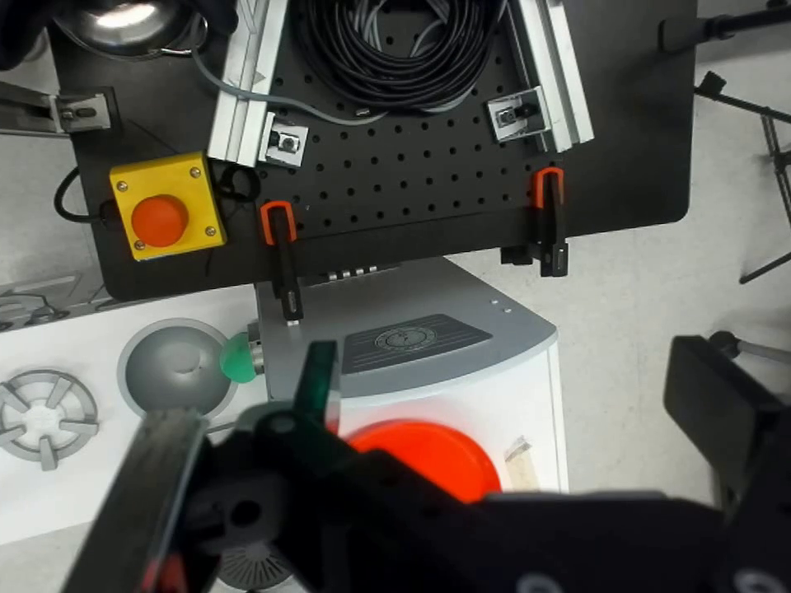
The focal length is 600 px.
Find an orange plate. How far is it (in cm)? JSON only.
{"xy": [432, 447], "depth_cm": 53.0}
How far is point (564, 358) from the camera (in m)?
1.50
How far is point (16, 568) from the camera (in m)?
1.31
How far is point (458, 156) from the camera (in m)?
0.57
